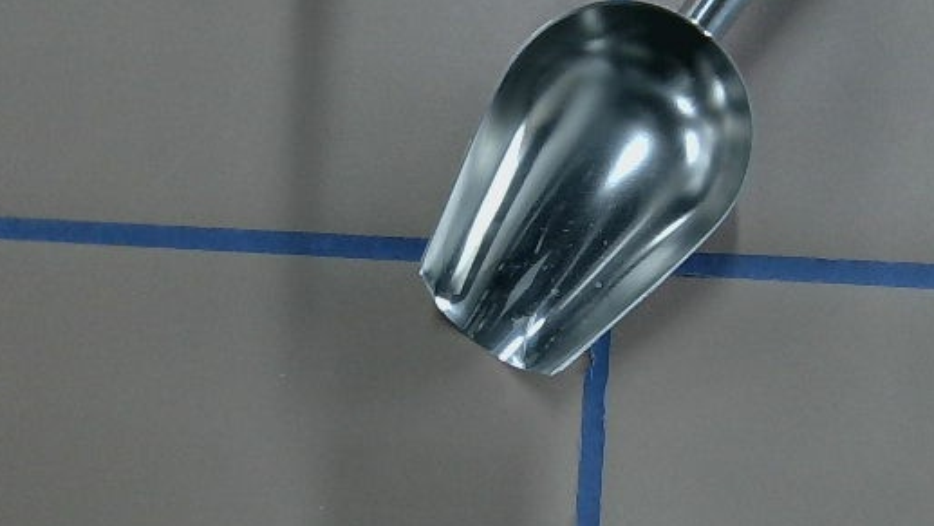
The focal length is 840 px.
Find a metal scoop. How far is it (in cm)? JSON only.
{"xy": [606, 159], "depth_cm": 31.9}
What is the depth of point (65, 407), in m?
0.366
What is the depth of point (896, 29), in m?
0.333
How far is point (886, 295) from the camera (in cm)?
33.2
